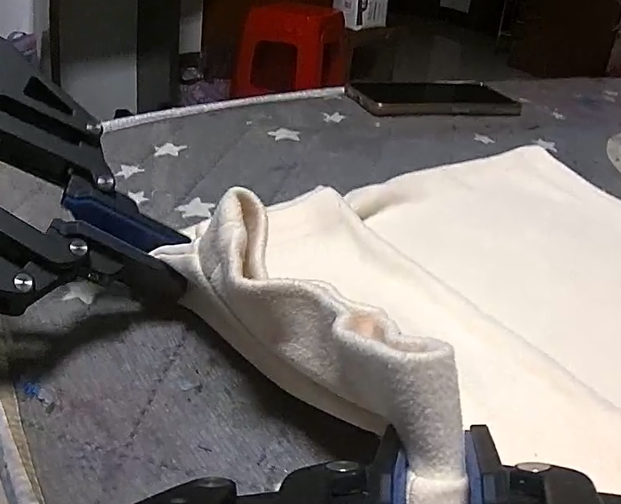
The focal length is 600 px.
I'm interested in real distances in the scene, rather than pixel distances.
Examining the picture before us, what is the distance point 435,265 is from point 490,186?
0.369 feet

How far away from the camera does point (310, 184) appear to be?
0.380 metres

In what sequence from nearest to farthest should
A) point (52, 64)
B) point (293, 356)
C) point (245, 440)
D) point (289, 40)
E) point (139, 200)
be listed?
1. point (293, 356)
2. point (245, 440)
3. point (139, 200)
4. point (52, 64)
5. point (289, 40)

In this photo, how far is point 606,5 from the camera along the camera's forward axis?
3615 millimetres

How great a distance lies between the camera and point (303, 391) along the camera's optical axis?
19.0 cm

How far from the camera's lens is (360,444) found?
0.201 meters

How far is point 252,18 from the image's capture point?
6.730ft

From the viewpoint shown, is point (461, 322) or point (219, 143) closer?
point (461, 322)

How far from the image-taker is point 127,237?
0.241m

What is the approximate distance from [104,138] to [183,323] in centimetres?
24.1

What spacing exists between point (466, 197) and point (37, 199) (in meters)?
0.270

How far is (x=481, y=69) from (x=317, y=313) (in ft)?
12.429

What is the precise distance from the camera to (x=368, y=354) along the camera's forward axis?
0.411 ft

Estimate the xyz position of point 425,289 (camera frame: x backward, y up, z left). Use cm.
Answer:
(-25.2, -1.6, -4.9)

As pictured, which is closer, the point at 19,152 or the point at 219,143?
the point at 19,152

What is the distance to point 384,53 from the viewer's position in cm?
251.0

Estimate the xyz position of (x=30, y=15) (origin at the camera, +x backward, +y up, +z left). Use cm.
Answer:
(-170.3, 76.5, 94.6)

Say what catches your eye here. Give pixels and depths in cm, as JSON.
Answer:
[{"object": "cream garment", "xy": [597, 293], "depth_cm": 28.0}]
